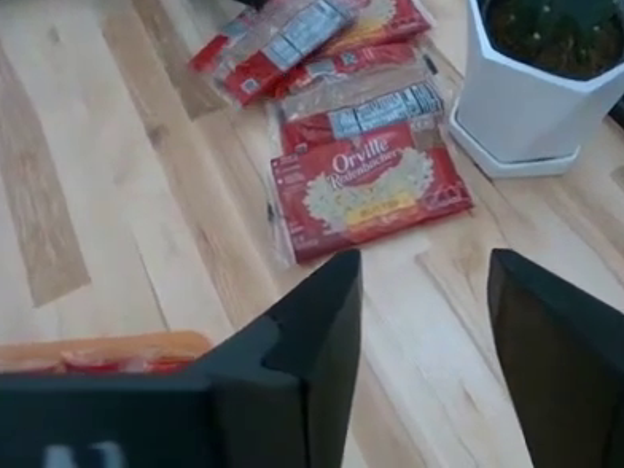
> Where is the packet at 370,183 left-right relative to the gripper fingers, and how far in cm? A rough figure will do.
left 2 centimeters
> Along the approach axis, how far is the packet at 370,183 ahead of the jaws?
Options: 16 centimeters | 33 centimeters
33 centimeters
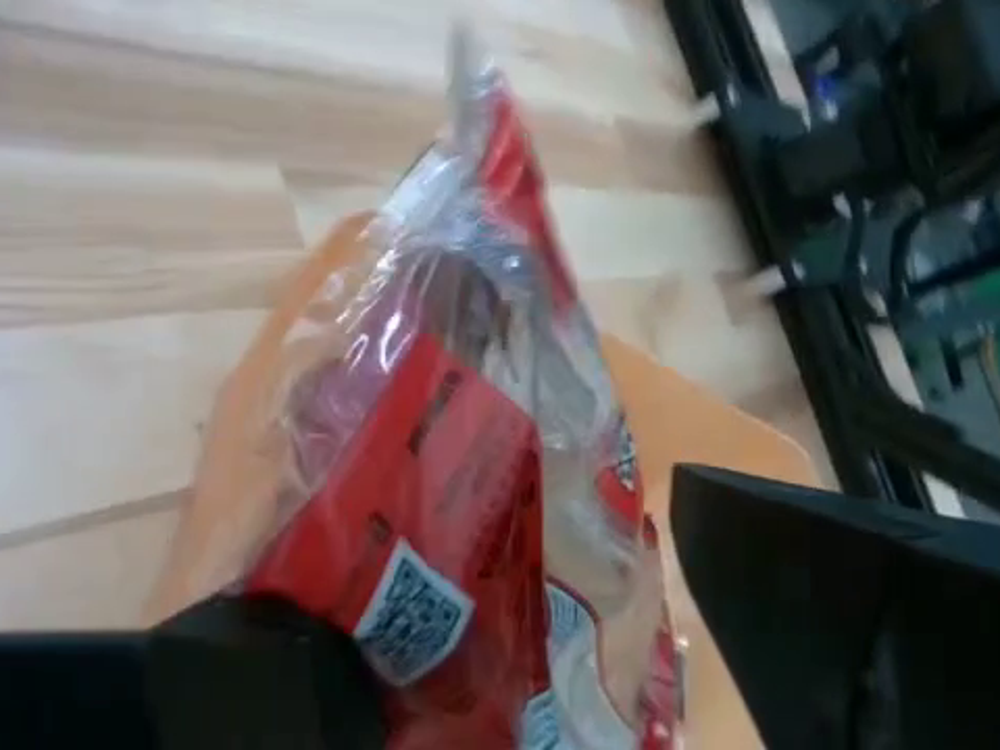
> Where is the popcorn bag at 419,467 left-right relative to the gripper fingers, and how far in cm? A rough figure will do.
left 2 centimeters
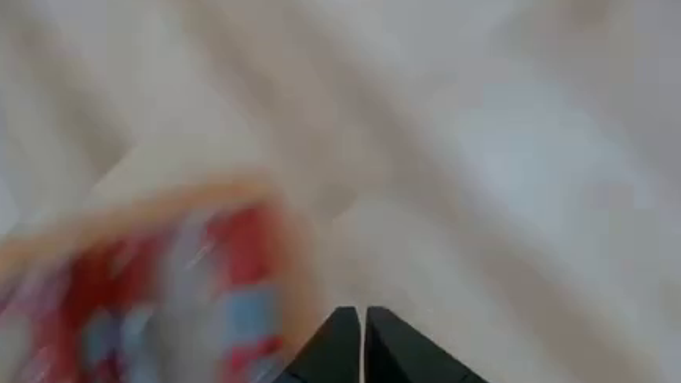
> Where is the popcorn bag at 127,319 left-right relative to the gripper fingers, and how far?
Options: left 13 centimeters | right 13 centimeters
left 13 centimeters
